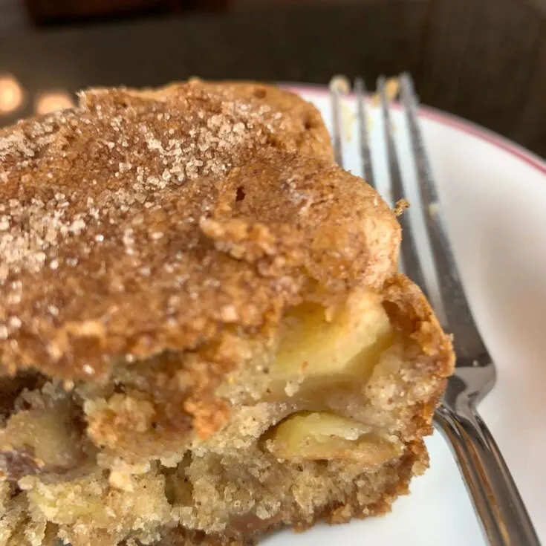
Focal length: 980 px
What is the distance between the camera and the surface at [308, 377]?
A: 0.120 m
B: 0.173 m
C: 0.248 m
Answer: A
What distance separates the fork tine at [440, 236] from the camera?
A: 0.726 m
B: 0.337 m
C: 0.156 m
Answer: C
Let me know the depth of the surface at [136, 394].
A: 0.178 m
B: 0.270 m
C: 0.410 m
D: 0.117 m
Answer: D
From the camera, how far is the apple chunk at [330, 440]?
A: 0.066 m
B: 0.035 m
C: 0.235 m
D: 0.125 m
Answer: D
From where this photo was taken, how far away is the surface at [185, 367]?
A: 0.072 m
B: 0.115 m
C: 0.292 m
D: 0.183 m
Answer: B
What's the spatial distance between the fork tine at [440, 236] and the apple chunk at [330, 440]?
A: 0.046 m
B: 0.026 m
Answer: A
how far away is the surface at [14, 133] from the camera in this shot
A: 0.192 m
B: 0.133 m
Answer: B
